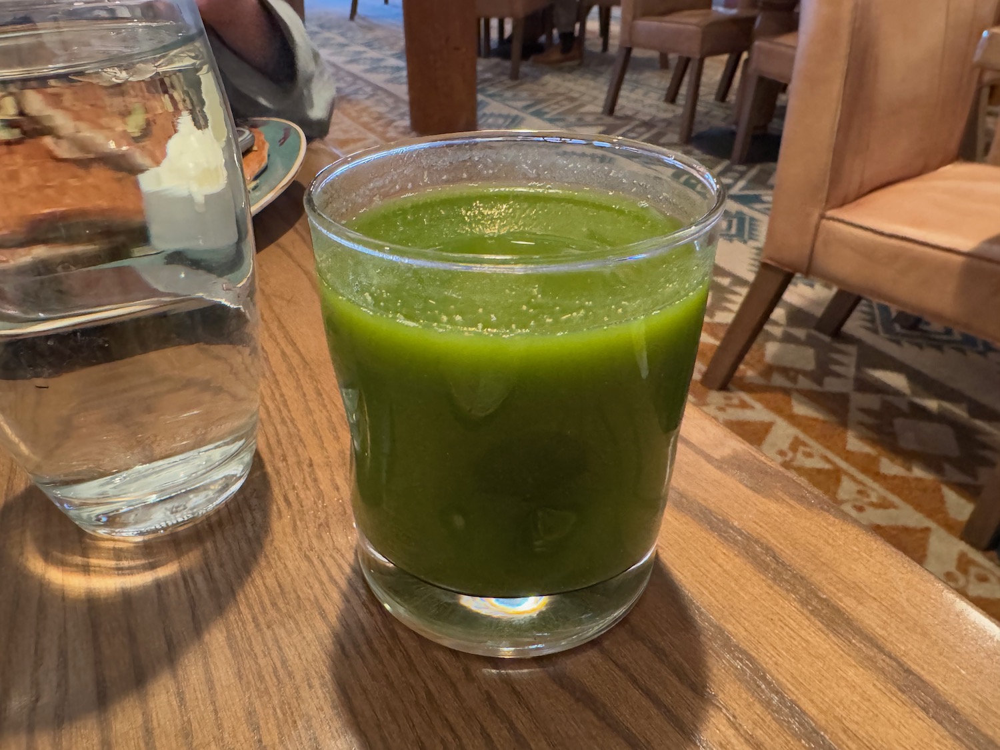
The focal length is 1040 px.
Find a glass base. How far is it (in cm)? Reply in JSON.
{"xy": [502, 613], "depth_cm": 22.8}
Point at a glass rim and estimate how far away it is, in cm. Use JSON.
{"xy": [520, 259], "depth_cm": 18.8}
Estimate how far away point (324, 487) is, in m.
0.278
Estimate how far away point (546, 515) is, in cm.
21.5
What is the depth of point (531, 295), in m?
0.195
